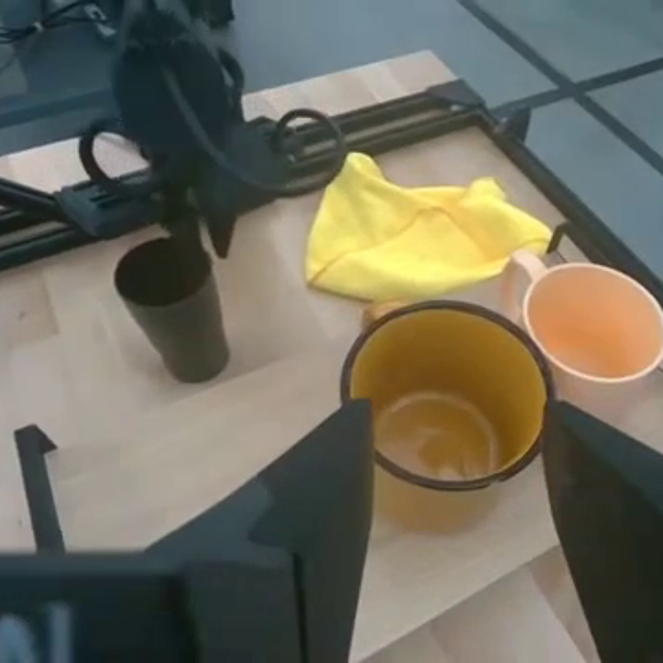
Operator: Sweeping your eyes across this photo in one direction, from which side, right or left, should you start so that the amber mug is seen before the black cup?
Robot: right
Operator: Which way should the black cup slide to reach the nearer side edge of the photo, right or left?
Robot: left
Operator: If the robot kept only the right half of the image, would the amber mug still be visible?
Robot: yes
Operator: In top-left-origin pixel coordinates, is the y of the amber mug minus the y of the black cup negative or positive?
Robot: positive
